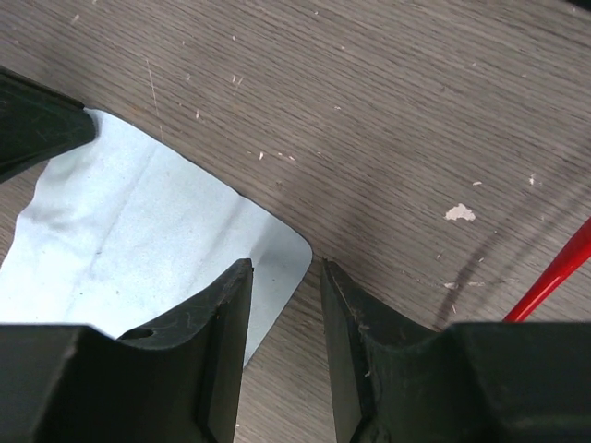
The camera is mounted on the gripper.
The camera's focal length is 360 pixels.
- Suppose the image is mirrored across its horizontal midline. Is the sunglasses located at 554,275 then right or left of centre?
[A] left
[B] right
- [B]
- Would the part of the pale blue cloth located at 139,232 survive a crop that discards the right half of the image?
[A] no
[B] yes
- [B]
- To extend this photo's scene beyond the gripper, continuing away from the sunglasses located at 554,275, should I add canvas on the left or right edge?
[A] right
[B] left
- [B]
